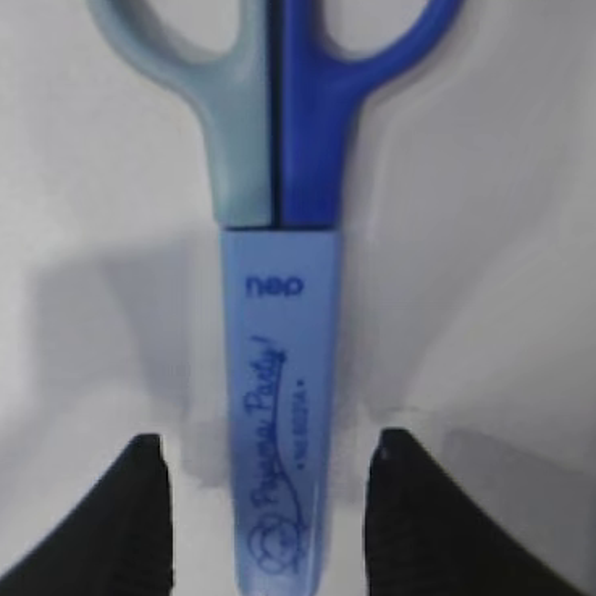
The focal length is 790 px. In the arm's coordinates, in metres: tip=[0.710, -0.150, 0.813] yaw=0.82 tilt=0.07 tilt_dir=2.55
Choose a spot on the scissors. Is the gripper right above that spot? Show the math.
Scissors: at (278, 254)
Spot straight below the gripper: (265, 434)
Gap right in the image ~ 0.002 m
Gap up in the image ~ 0.030 m
Image right, in the arm's axes = (cos(yaw), sin(yaw)) = (cos(0.82), sin(0.82)) = (0.682, 0.731)
Image up, in the arm's axes = (-sin(yaw), cos(yaw)) = (-0.731, 0.682)
Move = gap right * image right + gap up * image up = 0.002 * (0.682, 0.731) + 0.030 * (-0.731, 0.682) = (-0.021, 0.022) m
New position = tip + move = (0.710, -0.150) + (-0.021, 0.022) = (0.689, -0.128) m
Length of the move = sqrt((-0.021)**2 + 0.022**2) = 0.030 m
Lined up (within 0.02 m)? 0.030 >= 0.02, so no
